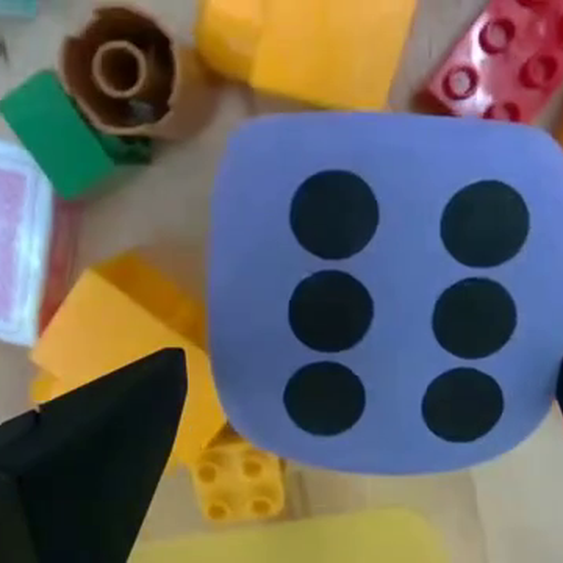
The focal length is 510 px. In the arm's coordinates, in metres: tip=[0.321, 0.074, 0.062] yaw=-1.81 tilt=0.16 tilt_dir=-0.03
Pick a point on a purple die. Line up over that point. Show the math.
Purple die: at (393, 290)
Spot straight below the gripper: (377, 371)
Error right in the image ~ 0.003 m
Error up in the image ~ 0.018 m
Image right, in the arm's axes = (cos(yaw), sin(yaw)) = (cos(-1.81), sin(-1.81)) = (-0.237, -0.972)
Image up, in the arm's axes = (-sin(yaw), cos(yaw)) = (0.972, -0.237)
Move = error right * image right + error up * image up = 0.003 * (-0.237, -0.972) + 0.018 * (0.972, -0.237) = (0.017, -0.007) m
New position = tip + move = (0.321, 0.074) + (0.017, -0.007) = (0.338, 0.067) m
Length of the move = sqrt(0.017**2 + (-0.007)**2) = 0.018 m
Lined up before moving (within 0.02 m)? 0.018 < 0.02, so yes
